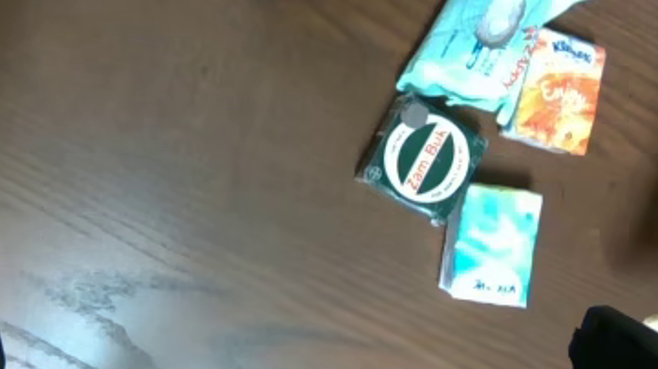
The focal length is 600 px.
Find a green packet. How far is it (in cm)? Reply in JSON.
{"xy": [421, 159], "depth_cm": 37.7}
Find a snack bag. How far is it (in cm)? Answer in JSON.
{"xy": [552, 123], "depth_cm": 38.1}
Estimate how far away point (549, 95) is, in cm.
38.1
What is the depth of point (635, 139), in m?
0.421
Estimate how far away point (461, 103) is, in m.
0.386
